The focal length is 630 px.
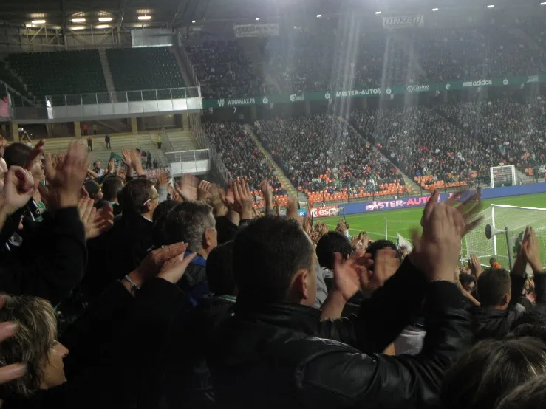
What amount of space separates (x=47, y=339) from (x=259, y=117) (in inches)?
1764

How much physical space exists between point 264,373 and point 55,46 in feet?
149

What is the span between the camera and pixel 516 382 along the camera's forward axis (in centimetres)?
176

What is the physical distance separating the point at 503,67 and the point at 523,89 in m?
2.75

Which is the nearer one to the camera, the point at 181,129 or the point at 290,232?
the point at 290,232

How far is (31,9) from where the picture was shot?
1437 inches

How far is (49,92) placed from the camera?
3829 cm

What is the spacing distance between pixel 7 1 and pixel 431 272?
3718 centimetres

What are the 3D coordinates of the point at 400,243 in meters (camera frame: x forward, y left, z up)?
(11.73, -2.37, -0.73)

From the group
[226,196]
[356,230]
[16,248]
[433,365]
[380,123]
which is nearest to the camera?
[433,365]

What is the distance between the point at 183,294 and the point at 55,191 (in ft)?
2.33

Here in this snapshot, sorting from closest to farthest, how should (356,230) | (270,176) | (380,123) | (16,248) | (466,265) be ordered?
(16,248), (466,265), (356,230), (270,176), (380,123)

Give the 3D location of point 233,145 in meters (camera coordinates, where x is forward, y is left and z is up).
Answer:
(41.03, 2.58, 3.80)

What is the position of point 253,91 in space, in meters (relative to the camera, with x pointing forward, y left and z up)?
(43.90, 1.33, 7.85)

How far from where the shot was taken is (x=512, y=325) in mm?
3284

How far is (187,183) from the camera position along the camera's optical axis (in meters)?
6.76

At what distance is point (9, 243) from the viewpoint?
351 cm

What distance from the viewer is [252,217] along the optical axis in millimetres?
5751

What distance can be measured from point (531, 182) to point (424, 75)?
1468 centimetres

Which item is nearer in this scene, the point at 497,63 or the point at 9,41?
the point at 9,41

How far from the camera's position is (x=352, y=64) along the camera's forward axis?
48.9 meters

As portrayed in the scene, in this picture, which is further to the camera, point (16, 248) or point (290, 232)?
point (16, 248)

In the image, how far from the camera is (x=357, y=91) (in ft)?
151
